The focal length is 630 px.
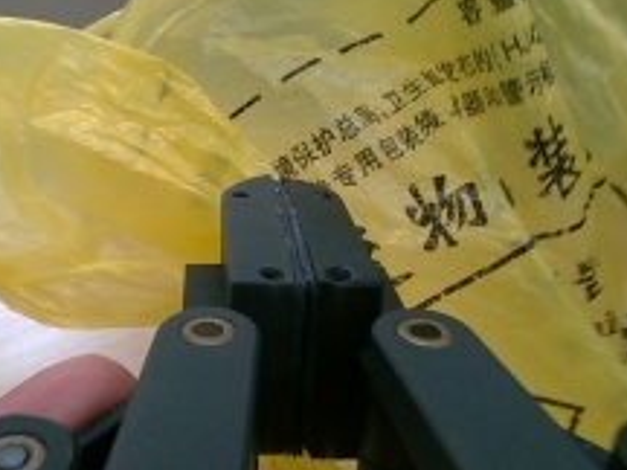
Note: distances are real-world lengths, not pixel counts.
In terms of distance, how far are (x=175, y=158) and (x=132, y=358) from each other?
0.229 meters

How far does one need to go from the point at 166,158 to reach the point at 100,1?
1573mm

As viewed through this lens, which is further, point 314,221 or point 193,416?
point 314,221

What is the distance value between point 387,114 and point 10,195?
0.295ft

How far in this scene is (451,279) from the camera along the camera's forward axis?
0.461ft

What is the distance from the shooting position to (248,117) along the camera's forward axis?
0.485 feet

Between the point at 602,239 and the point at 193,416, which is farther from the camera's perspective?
the point at 602,239

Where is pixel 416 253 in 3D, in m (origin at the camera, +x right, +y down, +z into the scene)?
(0.021, 0.004, 0.140)

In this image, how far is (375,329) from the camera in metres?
0.075

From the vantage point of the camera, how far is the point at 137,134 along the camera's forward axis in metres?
0.136

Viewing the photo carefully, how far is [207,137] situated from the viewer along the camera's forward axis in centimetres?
13.5

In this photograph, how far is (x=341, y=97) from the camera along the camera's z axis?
0.479 feet

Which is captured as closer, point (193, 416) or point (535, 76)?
point (193, 416)

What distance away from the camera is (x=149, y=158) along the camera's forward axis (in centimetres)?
13.4

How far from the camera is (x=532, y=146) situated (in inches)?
6.17

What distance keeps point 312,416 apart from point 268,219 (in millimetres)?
29

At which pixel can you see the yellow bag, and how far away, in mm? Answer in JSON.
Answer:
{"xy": [419, 65], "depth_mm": 149}

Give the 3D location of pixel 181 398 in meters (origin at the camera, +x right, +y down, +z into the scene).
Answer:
(-0.013, 0.016, 0.060)
